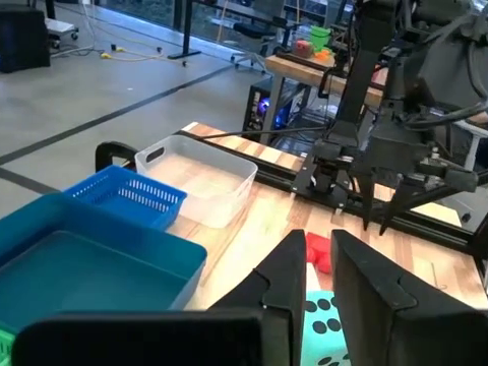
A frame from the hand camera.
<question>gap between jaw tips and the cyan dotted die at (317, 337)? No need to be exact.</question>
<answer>295 millimeters</answer>
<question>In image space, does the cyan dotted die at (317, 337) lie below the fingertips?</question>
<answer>yes</answer>
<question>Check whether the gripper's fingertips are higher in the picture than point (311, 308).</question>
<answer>yes</answer>
